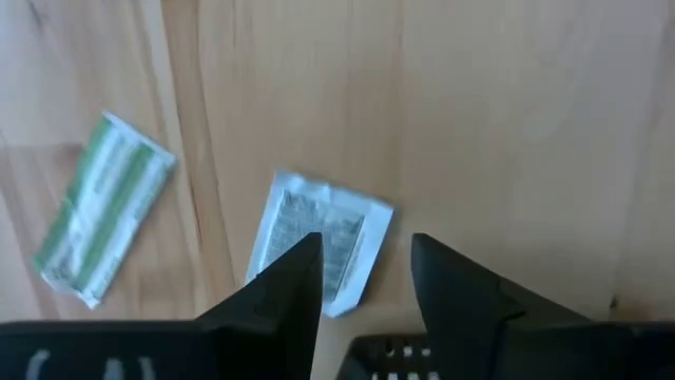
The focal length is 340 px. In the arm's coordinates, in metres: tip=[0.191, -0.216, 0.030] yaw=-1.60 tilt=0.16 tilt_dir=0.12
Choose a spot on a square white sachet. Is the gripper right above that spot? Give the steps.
Square white sachet: at (340, 238)
Going straight down, the gripper lands at: (366, 223)
Offset right in the picture ≈ -0.011 m
Offset up in the picture ≈ -0.007 m
Picture right, in the arm's axes = (cos(yaw), sin(yaw)) = (cos(-1.60), sin(-1.60)) = (-0.029, -1.000)
Picture up, in the arm's axes = (-sin(yaw), cos(yaw)) = (1.000, -0.029)
Move = offset right * picture right + offset up * picture up = -0.011 * (-0.029, -1.000) + (-0.007) * (1.000, -0.029) = (-0.007, 0.011) m
Target = tip + move = (0.191, -0.216) + (-0.007, 0.011) = (0.184, -0.205) m
Length of the move = sqrt((-0.007)^2 + 0.011^2) = 0.013 m
Lined up (within 0.02 m)? 0.013 < 0.02, so yes
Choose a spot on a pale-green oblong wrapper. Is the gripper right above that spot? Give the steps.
Pale-green oblong wrapper: at (101, 207)
Going straight down, the gripper lands at: (366, 223)
Offset right in the picture ≈ -0.116 m
Offset up in the picture ≈ 0.006 m
Picture right, in the arm's axes = (cos(yaw), sin(yaw)) = (cos(-1.60), sin(-1.60)) = (-0.029, -1.000)
Picture up, in the arm's axes = (-sin(yaw), cos(yaw)) = (1.000, -0.029)
Move = offset right * picture right + offset up * picture up = -0.116 * (-0.029, -1.000) + 0.006 * (1.000, -0.029) = (0.009, 0.116) m
Target = tip + move = (0.191, -0.216) + (0.009, 0.116) = (0.200, -0.100) m
Length of the move = sqrt(0.009^2 + 0.116^2) = 0.116 m
Lined up (within 0.02 m)? 0.116 >= 0.02, so no
